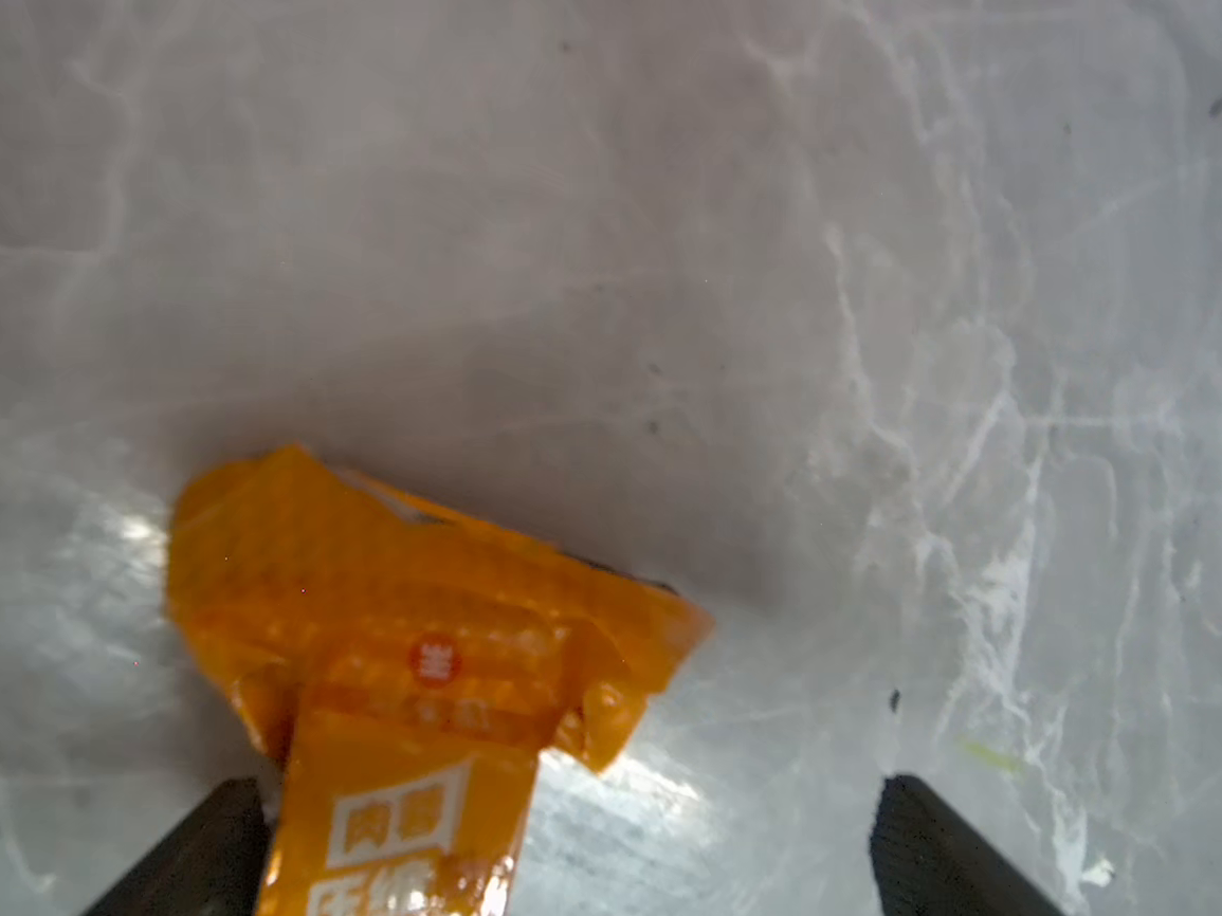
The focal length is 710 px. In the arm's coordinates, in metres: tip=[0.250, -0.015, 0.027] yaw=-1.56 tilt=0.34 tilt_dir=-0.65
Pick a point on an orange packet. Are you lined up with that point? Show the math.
Orange packet: pixel (395, 782)
Going straight down, the gripper lands at: (541, 735)
Gap right in the image ≈ -0.021 m
Gap up in the image ≈ 0.012 m (as if seen from straight overhead; perspective puts the point's pixel below the landing spot)
Image right, in the arm's axes = (cos(yaw), sin(yaw)) = (cos(-1.56), sin(-1.56)) = (0.011, -1.000)
Image up, in the arm's axes = (-sin(yaw), cos(yaw)) = (1.000, 0.011)
Move = gap right × image right + gap up × image up = -0.021 × (0.011, -1.000) + 0.012 × (1.000, 0.011) = (0.012, 0.021) m
Goal = tip + move = (0.250, -0.015) + (0.012, 0.021) = (0.262, 0.006) m
Length of the move = √(0.012² + 0.021²) = 0.024 m
Lined up (within 0.02 m)? 0.024 ≥ 0.02, so no
